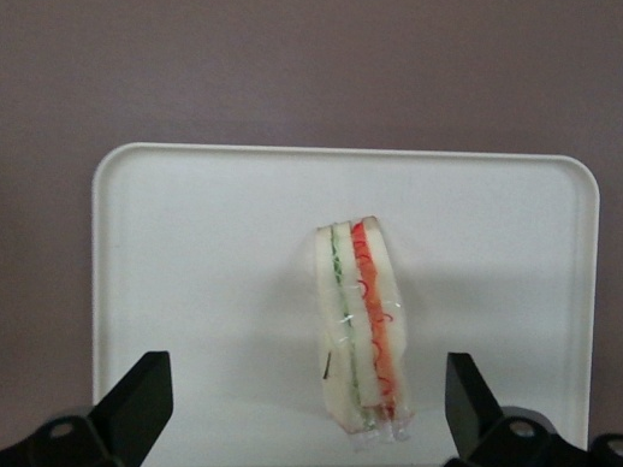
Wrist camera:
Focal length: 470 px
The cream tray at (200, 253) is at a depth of 35.0 cm.
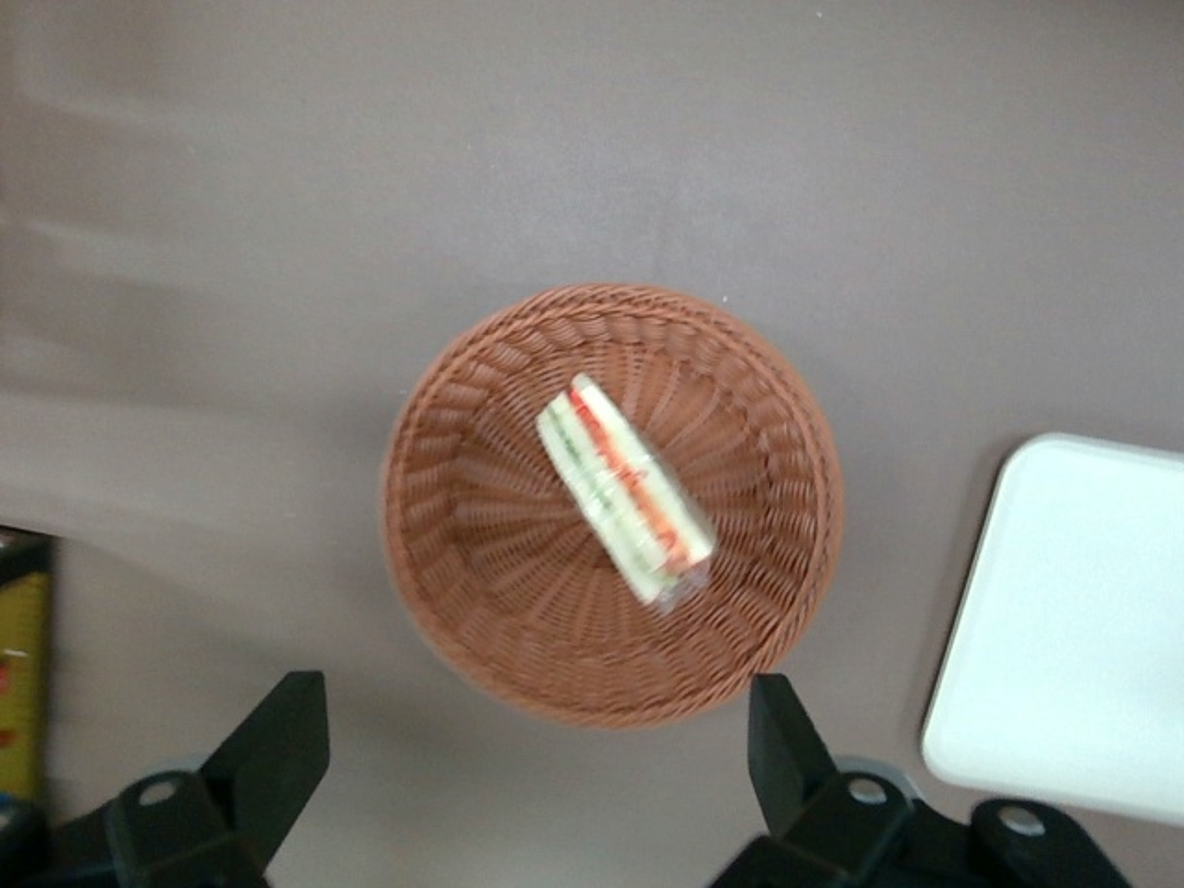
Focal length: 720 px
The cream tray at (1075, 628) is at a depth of 51.8 cm.
